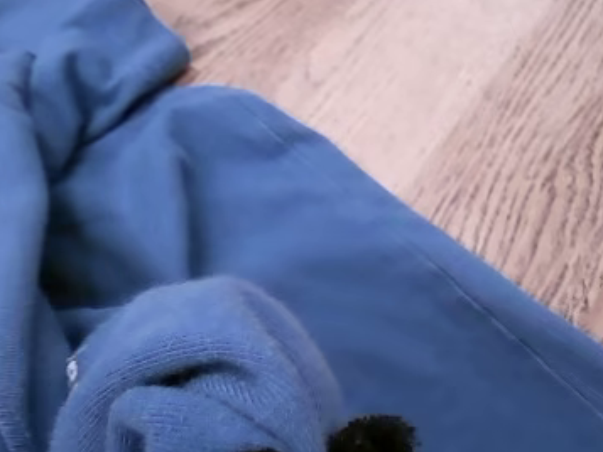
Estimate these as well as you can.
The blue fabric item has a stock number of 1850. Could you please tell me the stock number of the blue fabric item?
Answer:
The stock number of the blue fabric item is 1850.
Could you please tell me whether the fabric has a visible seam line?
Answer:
Yes, a seam line can be seen running along the fabric.
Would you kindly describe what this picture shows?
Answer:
Blue fabric, some of it bunched up and ribbed, lies on a surface with a wood-grain pattern, with a small dark fuzzy object at the bottom edge.
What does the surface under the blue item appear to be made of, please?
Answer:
Wood or wood-look laminate
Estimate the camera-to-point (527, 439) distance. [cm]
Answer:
16.3 centimetres
